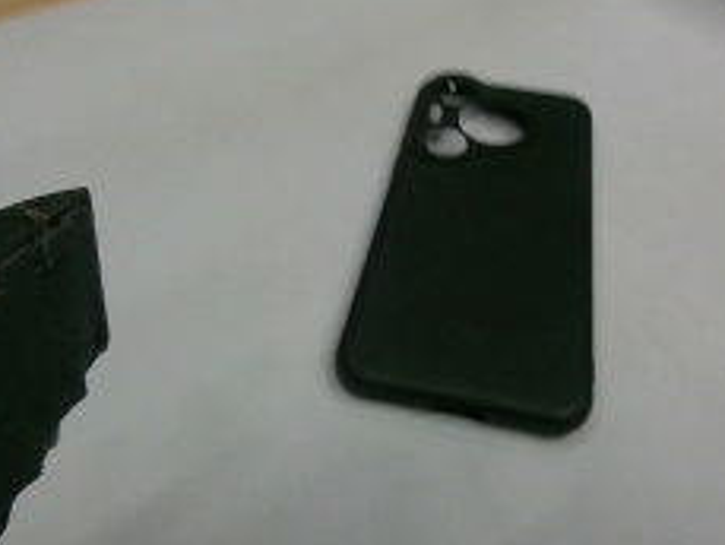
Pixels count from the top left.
Please check if the black phone case's width goes beyond 5 in. (Y/N)
N
